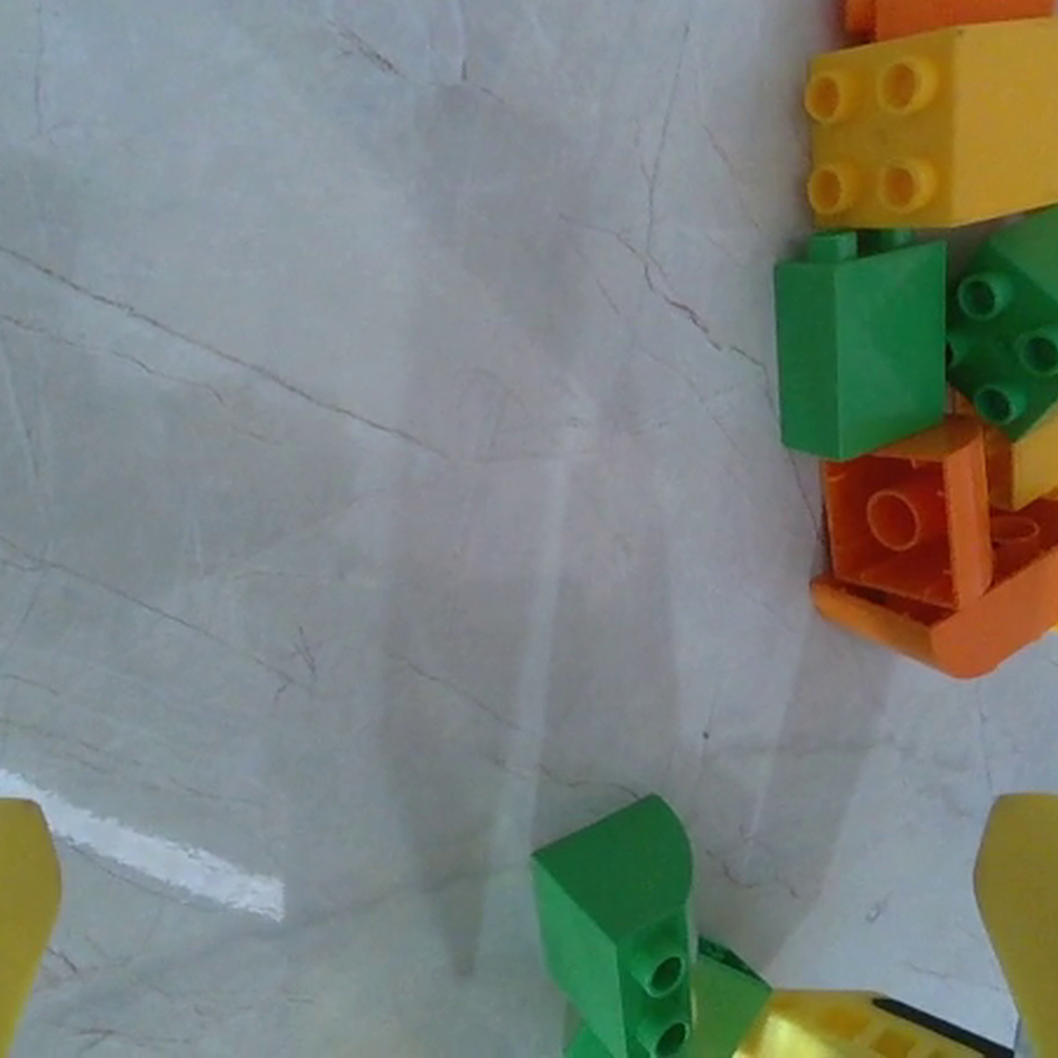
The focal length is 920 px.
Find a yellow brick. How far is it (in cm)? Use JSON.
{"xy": [946, 130], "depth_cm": 15.2}
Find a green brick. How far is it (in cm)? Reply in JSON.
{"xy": [862, 388], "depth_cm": 17.8}
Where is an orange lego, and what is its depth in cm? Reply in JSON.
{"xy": [909, 529], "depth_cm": 18.7}
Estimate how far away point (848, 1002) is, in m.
0.213
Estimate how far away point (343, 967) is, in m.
0.168
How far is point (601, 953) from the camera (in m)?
0.165
